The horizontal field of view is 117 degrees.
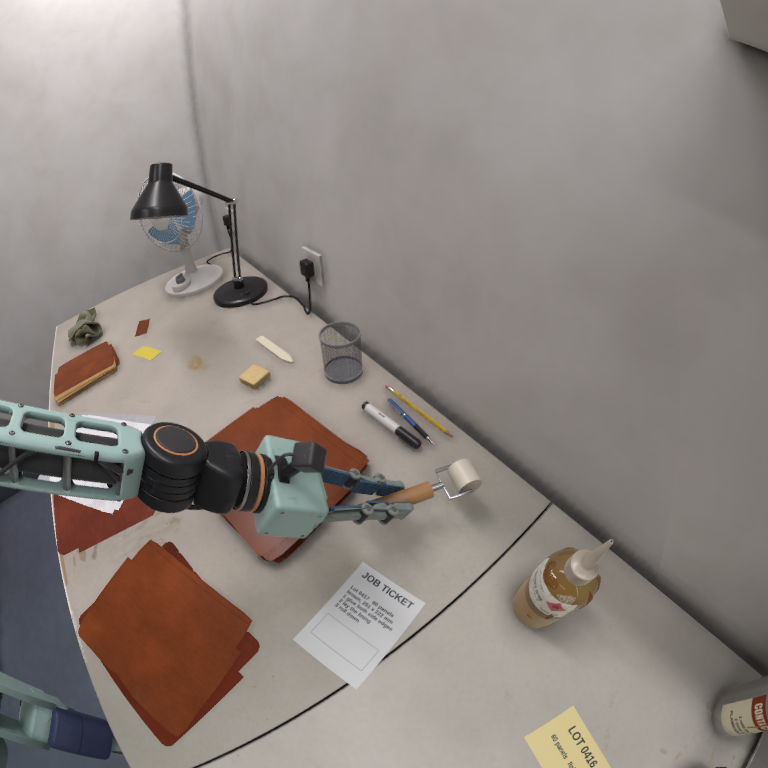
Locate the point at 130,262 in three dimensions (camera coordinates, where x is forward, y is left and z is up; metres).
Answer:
(1.274, 1.059, 0.508)

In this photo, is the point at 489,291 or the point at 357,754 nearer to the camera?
the point at 357,754

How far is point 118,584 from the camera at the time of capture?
0.424 m

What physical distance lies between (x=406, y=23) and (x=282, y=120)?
17.22 inches

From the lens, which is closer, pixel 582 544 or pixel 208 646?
pixel 208 646

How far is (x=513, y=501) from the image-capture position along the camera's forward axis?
0.551m

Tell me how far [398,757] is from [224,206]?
5.241 feet

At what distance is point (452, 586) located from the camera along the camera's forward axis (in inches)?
17.96

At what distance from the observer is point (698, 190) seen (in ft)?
0.728

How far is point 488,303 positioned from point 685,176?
1.039ft

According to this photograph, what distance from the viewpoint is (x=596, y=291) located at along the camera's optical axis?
0.365 m

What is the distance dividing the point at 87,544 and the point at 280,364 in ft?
1.780

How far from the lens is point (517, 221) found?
1.329ft

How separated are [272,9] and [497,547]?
1.117 m

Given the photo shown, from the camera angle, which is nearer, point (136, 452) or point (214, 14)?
point (136, 452)

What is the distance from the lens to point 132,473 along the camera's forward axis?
0.270 metres

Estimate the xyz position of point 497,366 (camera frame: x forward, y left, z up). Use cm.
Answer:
(54.9, -17.0, 2.6)

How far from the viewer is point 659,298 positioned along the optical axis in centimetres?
30.6

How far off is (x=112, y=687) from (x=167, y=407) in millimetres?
555

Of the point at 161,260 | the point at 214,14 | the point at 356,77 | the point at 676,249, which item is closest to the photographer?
the point at 676,249

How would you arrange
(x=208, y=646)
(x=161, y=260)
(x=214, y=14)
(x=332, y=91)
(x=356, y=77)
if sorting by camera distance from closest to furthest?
(x=208, y=646)
(x=356, y=77)
(x=332, y=91)
(x=214, y=14)
(x=161, y=260)

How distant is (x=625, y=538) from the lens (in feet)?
1.519

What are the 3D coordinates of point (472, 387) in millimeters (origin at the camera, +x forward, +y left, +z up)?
(618, -148, -6)
